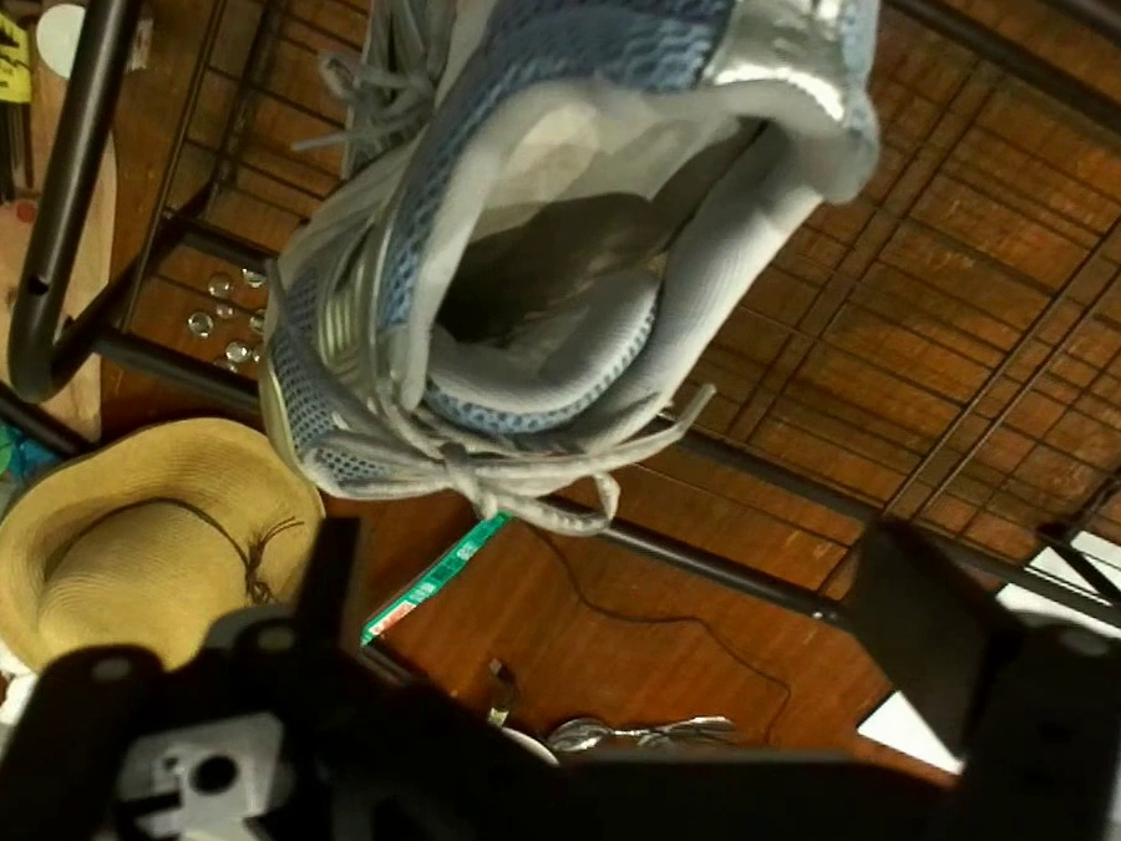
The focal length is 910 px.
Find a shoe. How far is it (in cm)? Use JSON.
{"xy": [512, 278], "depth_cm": 22.6}
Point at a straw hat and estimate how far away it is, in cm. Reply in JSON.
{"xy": [158, 537], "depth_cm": 73.4}
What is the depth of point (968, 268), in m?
0.723
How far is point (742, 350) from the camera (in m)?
0.760
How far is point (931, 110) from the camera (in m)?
0.664
